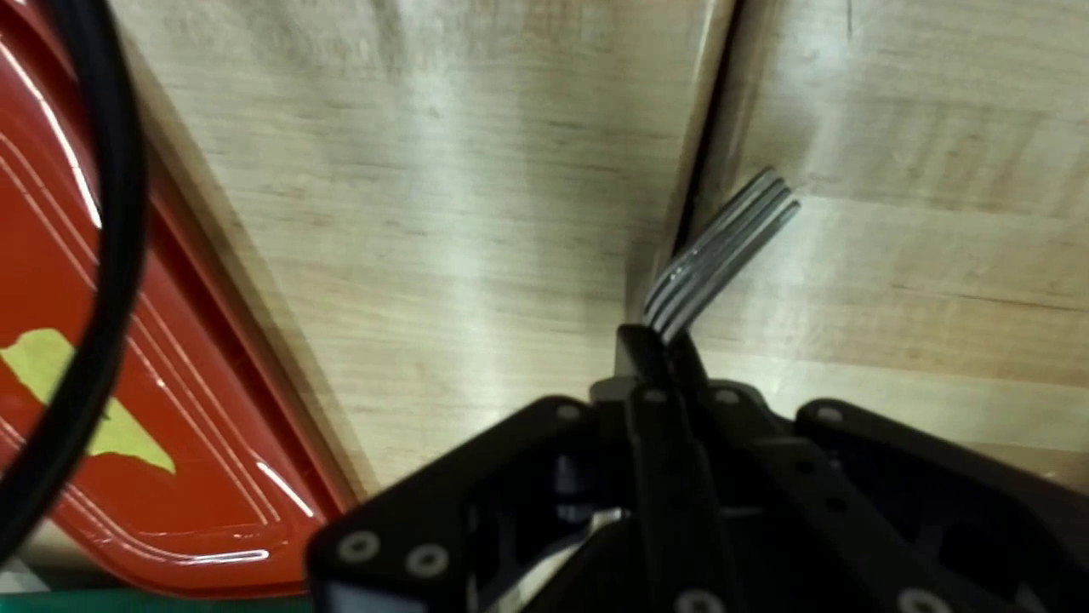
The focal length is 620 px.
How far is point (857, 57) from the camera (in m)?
0.145
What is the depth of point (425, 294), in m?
0.185
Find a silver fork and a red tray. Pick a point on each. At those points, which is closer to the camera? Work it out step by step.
Silver fork: pixel (758, 211), depth ≈ 15.6 cm
Red tray: pixel (206, 488), depth ≈ 22.1 cm
Compare the depths: 15.6 < 22.1
Closer to the camera: silver fork
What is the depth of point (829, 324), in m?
0.189
